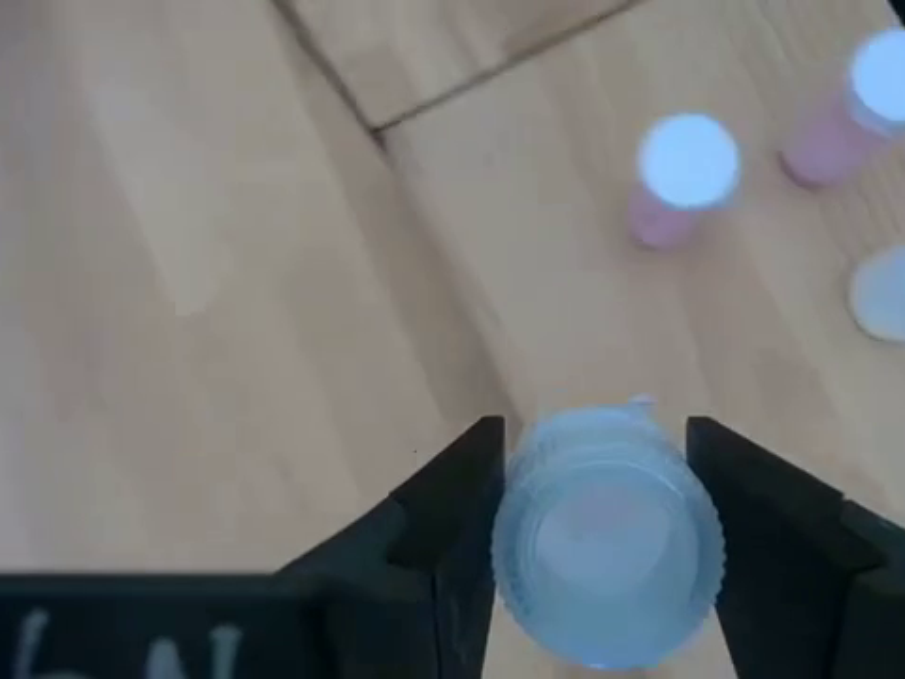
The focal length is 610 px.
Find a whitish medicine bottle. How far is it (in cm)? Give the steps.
Position in the image: (606, 538)
Edges: (505, 602), (698, 477)
Apparent size = sqrt((698 - 505)^2 + (602 - 477)^2) = 230 px
Physical size ≈ 3.2 cm
Depth = focal length * physical size / apparent size = 610 * 3.2 / 230 = 8.5 cm
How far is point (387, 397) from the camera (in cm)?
27.4
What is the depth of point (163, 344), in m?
0.282
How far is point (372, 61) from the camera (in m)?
0.289
